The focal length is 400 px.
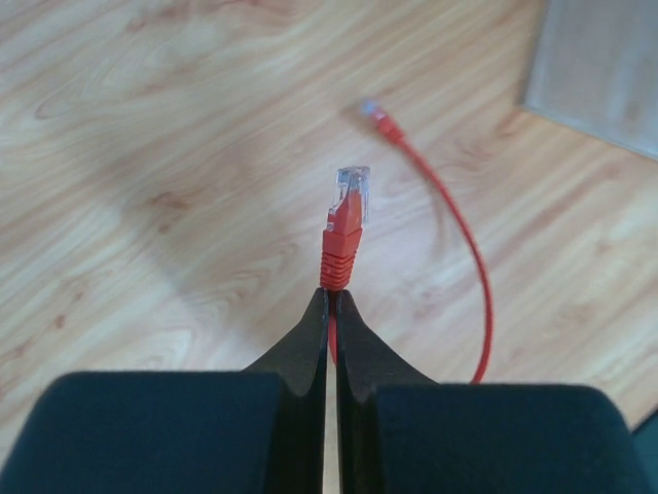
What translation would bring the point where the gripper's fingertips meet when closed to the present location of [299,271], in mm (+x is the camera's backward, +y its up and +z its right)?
(-172, 4, -28)

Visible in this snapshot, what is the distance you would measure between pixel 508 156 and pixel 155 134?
29.1 cm

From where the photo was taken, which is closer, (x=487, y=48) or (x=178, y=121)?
(x=178, y=121)

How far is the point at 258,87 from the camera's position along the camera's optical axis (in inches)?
11.67

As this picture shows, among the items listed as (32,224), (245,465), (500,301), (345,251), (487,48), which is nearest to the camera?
(245,465)

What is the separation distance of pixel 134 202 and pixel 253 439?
0.29 meters

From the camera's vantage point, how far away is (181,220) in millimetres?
294

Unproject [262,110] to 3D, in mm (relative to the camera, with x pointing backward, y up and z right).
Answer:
(-299, 104, -55)

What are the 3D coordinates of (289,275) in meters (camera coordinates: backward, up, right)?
(-0.319, -0.020, -0.037)

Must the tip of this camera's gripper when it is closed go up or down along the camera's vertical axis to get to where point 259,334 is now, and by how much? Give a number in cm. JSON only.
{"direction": "down", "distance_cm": 4.7}

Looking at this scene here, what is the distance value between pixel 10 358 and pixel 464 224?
1.181 ft

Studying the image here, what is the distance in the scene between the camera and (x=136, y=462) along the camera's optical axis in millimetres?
30

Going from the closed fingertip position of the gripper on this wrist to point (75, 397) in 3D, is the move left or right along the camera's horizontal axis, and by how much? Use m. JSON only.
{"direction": "left", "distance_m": 0.020}

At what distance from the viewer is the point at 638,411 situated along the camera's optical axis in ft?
1.43

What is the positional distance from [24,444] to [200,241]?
27.9 centimetres

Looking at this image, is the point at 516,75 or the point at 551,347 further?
the point at 551,347

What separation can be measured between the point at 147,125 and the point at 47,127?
0.06m

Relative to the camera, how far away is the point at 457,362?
0.37 metres

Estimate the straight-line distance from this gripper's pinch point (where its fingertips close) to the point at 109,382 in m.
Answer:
0.12

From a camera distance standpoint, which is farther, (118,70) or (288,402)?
(118,70)

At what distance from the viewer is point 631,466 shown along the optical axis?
3.0 centimetres

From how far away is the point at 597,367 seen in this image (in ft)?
1.35

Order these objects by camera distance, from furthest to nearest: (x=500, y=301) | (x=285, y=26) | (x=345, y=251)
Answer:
(x=500, y=301) > (x=285, y=26) > (x=345, y=251)

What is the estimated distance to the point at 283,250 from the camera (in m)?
0.32

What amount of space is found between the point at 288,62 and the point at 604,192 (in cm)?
32.2

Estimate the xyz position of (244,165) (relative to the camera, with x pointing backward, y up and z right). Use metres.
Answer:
(-0.301, 0.064, -0.069)

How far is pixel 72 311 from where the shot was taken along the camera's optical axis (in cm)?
28.2
